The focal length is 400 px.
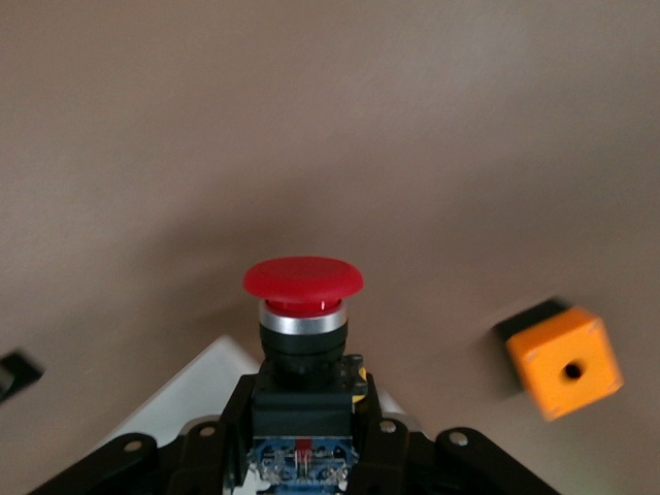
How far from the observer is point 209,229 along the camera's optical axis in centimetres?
37.2

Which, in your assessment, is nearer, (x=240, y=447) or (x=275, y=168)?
(x=240, y=447)

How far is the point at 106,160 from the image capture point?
35.2 centimetres

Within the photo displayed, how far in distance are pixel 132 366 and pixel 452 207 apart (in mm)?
353

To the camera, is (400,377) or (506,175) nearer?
(506,175)

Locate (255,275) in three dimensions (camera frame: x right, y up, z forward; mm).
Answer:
(-24, -8, 124)

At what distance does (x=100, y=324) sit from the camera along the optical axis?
387 mm

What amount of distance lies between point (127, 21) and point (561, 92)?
38.4 centimetres

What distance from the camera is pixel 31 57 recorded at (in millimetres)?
330

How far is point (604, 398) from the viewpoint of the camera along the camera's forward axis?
441 millimetres

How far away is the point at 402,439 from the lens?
0.361 feet

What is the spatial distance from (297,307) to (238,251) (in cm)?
27.0

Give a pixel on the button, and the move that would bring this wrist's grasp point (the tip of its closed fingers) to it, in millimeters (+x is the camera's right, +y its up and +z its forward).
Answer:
(302, 279), offset (2, 50, -43)

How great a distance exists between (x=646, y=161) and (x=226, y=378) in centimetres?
42.4

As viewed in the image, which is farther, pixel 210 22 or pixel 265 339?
pixel 210 22

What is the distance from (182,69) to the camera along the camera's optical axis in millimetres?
339

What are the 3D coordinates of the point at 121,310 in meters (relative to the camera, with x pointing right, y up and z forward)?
(-0.205, -0.060, 0.385)

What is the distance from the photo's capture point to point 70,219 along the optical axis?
362 millimetres
